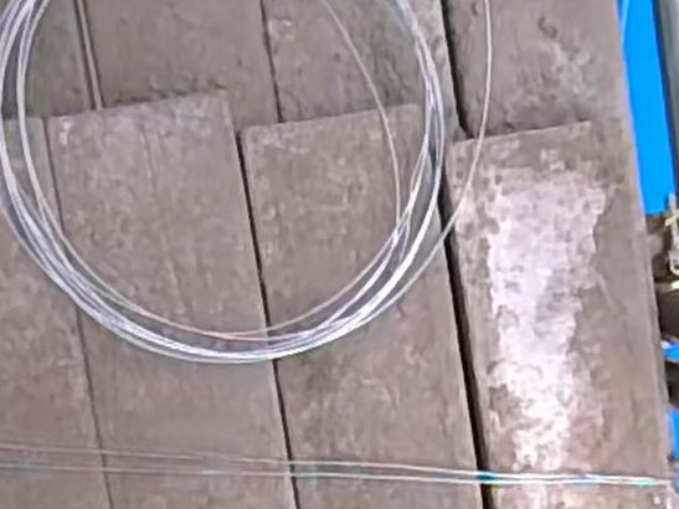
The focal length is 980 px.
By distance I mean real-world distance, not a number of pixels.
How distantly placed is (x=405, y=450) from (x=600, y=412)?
0.558 ft

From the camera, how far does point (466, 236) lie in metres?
0.825

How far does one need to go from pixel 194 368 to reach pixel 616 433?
36.5cm

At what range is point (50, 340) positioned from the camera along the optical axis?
0.814 metres

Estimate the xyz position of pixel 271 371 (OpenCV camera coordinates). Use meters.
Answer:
(-0.057, 0.099, 0.820)

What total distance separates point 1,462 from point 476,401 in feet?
1.325

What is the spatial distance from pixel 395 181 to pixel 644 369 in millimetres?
268

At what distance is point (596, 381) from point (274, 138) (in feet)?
1.123

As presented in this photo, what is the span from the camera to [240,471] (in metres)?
0.823

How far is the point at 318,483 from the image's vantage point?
83.0 centimetres

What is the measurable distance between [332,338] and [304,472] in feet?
0.386

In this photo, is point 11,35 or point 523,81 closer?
point 11,35

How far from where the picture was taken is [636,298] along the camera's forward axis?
82.7cm

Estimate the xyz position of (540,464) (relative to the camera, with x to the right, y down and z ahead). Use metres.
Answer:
(0.173, 0.181, 0.842)

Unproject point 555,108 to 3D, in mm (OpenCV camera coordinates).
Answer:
(191, -129, 874)

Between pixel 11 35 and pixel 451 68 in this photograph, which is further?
pixel 451 68

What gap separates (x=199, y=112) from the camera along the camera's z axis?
810 mm

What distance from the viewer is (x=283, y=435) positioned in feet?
2.701

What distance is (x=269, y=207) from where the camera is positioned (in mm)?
818

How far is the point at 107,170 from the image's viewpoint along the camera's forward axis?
2.661 ft
